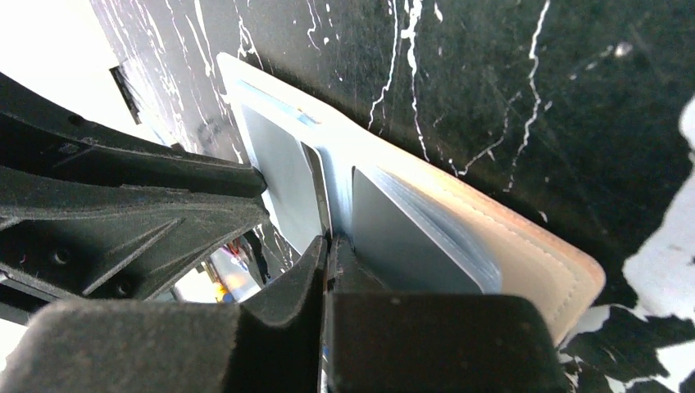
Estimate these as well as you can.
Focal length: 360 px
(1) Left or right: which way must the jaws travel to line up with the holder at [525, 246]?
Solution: Right.
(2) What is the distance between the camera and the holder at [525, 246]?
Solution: 7.6 centimeters.
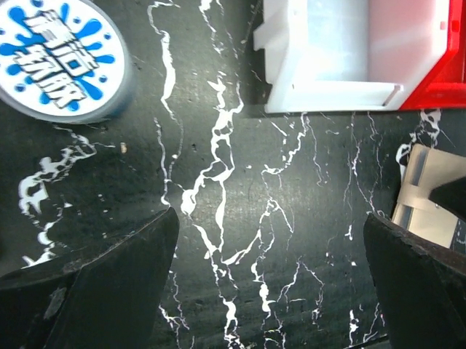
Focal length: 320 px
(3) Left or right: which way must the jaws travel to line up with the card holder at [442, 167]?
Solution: Right.
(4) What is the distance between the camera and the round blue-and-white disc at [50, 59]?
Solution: 15.1 centimeters.
